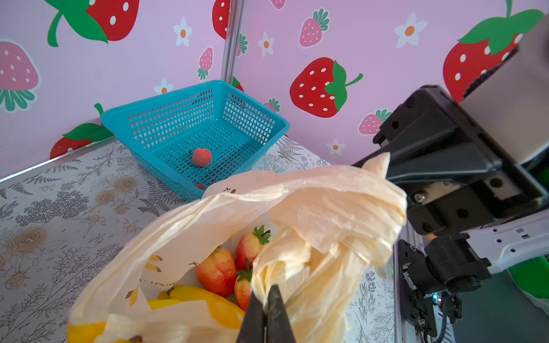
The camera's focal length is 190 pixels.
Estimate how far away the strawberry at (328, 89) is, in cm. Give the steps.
True span ≈ 16.5 cm
Endpoints: (302, 71), (345, 101)
Apparent span = √((345 − 302)² + (101 − 71)²) = 52 px
Depth = focal length × true span ÷ apparent span = 190 × 16.5 ÷ 52 = 60.3 cm
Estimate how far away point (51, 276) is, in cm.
26.9
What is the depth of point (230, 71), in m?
0.728
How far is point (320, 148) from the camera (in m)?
0.730
